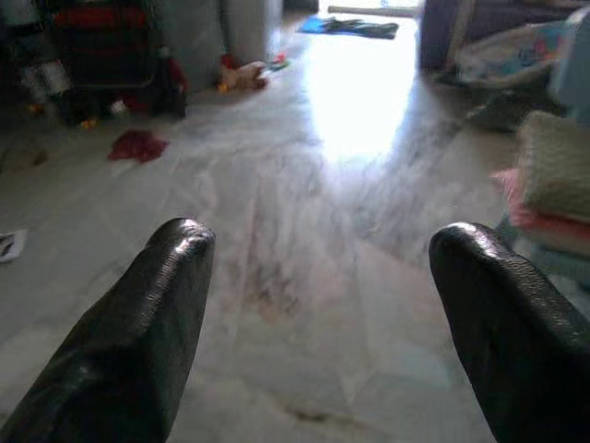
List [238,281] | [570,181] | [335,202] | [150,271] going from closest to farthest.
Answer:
[150,271], [570,181], [238,281], [335,202]

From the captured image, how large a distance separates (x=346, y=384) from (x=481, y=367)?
2.657 ft

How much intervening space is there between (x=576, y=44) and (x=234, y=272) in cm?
90.6

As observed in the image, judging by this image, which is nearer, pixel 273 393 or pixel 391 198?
pixel 273 393

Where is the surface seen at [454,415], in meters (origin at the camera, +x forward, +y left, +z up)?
(0.781, -0.315, -0.398)

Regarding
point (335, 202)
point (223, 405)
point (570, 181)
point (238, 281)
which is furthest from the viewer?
point (335, 202)

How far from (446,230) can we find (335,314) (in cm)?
86.9

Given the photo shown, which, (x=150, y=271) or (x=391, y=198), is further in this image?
(x=391, y=198)

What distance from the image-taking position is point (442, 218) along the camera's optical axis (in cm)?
119.3

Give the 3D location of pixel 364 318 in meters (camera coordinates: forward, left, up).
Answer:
(0.922, -0.154, -0.234)

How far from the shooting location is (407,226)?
116.2 cm

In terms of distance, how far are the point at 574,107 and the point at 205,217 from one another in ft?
3.226

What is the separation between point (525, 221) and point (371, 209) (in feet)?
1.874

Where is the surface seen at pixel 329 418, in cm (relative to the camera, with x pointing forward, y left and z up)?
(77.5, -5.7, -40.2)

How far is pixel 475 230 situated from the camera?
8.9cm

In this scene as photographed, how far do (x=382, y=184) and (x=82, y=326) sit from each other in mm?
1301

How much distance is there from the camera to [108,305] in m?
0.063

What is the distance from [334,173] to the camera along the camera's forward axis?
1.361m

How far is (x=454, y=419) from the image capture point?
2.549 ft

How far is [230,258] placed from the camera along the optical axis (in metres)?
1.056

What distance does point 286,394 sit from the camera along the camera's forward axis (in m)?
0.806

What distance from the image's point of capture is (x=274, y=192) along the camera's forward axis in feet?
4.187

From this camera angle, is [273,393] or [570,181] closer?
[570,181]
